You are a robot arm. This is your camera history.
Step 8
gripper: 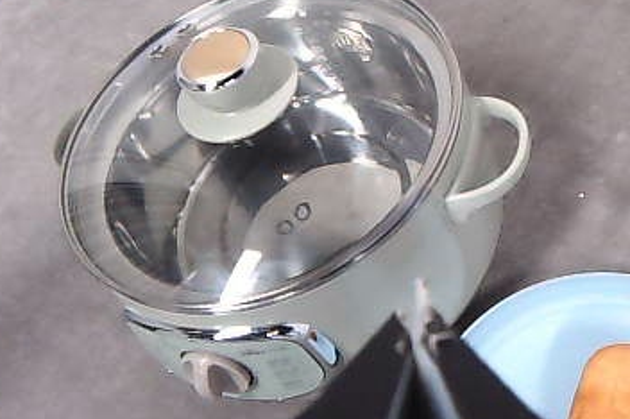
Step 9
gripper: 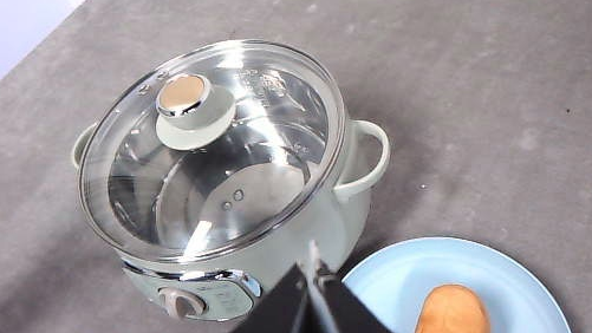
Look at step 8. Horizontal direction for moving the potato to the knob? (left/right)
left

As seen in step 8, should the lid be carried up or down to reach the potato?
down

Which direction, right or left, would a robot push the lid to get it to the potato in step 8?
right

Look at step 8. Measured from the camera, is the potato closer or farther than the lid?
closer

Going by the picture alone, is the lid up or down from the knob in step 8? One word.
up

